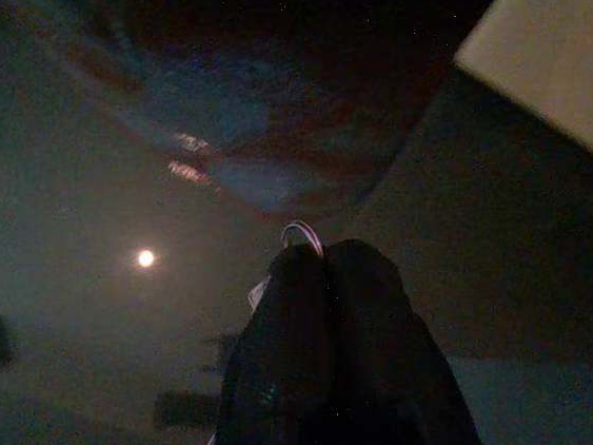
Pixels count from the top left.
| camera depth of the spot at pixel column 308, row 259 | 8.5 cm |
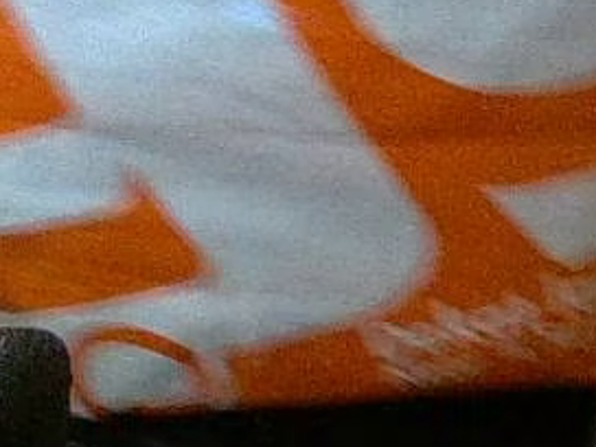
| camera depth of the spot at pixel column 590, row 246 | 28.3 cm |
